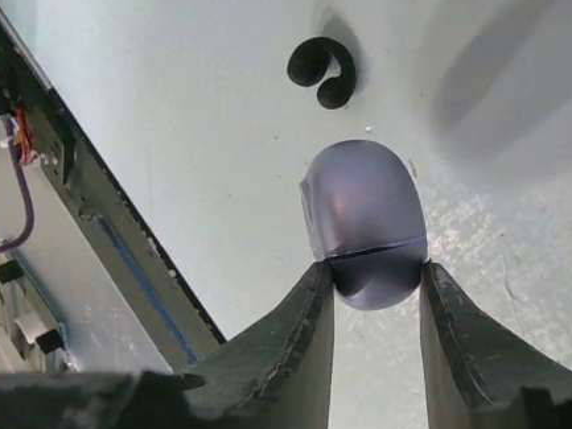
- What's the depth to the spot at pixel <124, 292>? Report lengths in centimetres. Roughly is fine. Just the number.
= 52
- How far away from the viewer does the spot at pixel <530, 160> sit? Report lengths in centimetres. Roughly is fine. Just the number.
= 16
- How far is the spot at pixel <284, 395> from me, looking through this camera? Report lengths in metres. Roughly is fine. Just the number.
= 0.07
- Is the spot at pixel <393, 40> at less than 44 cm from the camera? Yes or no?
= yes
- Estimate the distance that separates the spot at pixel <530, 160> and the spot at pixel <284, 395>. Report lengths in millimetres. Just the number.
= 124
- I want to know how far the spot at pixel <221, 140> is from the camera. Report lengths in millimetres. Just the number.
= 299
